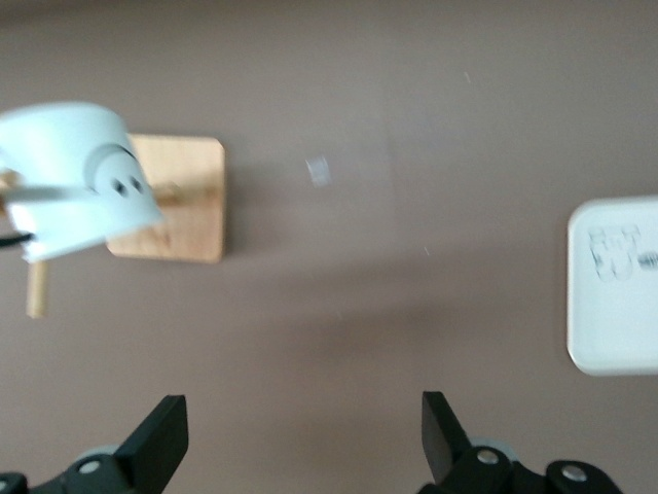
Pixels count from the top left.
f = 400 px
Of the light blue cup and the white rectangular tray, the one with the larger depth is the white rectangular tray.
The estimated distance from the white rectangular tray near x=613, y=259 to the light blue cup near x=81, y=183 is 58.0 cm.
